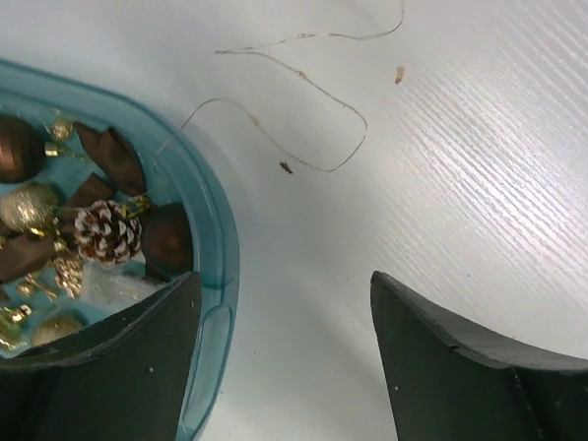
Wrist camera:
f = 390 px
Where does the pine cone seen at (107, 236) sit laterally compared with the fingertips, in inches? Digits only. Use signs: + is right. -4.5
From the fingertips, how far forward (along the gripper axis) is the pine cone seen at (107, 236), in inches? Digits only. 3.1
